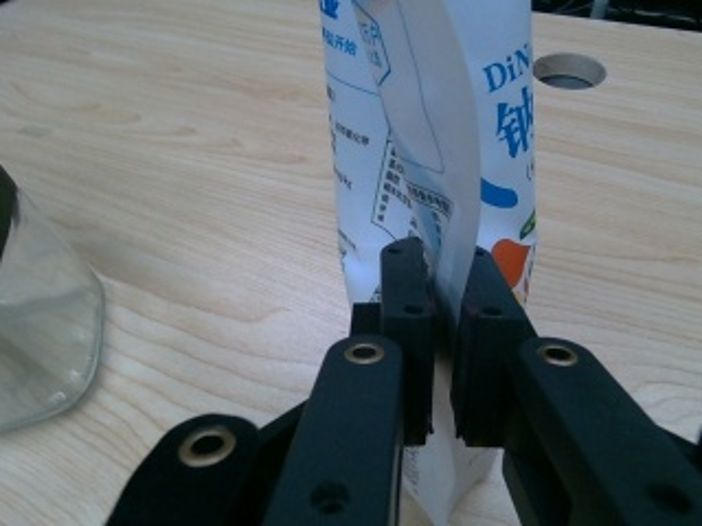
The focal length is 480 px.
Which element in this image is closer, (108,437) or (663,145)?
(108,437)

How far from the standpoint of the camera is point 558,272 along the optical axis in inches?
8.21

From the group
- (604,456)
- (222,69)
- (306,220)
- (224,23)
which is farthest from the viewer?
(224,23)

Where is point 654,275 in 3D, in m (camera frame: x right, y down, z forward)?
(0.135, 0.005, 0.200)

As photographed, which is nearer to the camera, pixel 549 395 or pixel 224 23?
pixel 549 395

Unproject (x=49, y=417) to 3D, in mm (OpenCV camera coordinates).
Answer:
(-119, 61, 197)

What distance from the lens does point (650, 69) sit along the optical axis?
301 millimetres

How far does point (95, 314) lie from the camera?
0.225 meters

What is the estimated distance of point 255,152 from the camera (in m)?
0.294

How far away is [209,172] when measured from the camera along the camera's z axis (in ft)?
0.942

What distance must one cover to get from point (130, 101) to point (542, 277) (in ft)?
1.008

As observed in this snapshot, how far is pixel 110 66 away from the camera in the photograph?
39.1 centimetres

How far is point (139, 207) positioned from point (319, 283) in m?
0.122

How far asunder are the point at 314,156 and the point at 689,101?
0.233 metres

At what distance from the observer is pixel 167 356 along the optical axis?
20.8 centimetres

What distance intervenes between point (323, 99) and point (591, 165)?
17.5 centimetres

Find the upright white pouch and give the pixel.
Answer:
(444, 121)

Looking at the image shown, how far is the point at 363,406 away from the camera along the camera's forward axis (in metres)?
0.061
